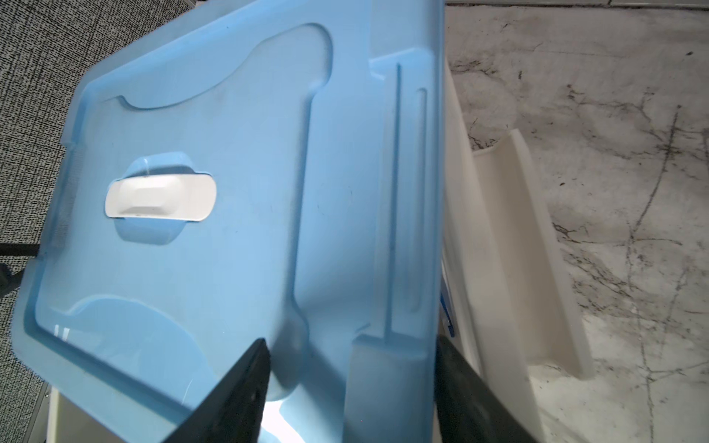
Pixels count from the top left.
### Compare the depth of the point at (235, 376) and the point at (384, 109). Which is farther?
the point at (384, 109)

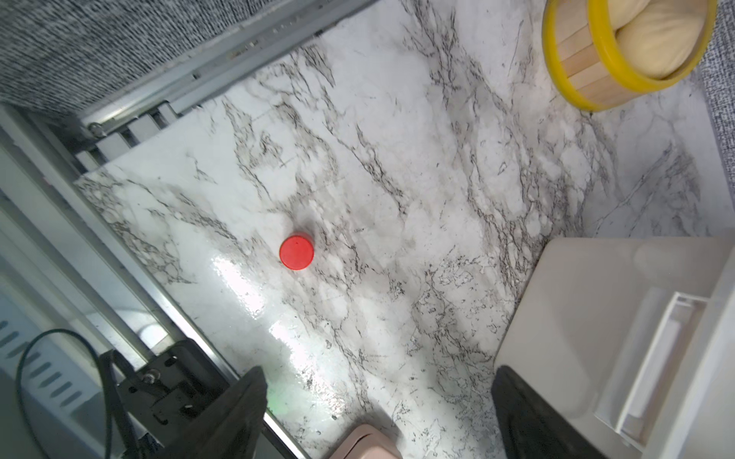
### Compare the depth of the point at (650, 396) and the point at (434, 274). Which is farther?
the point at (434, 274)

